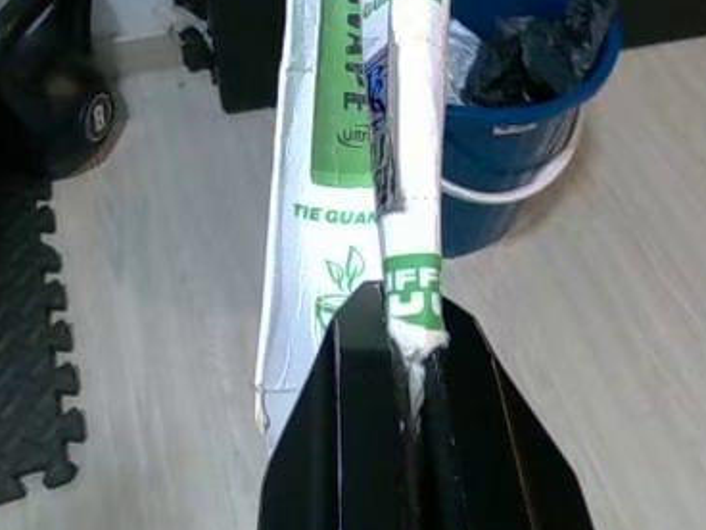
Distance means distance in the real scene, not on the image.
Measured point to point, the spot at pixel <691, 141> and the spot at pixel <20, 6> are 857 millimeters apart.
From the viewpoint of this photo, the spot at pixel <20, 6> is 805 millimeters away.
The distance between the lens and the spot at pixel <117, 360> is 863 millimeters.
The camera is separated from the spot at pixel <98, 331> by 882 millimeters.
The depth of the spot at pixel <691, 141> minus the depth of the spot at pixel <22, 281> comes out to 162 millimeters.
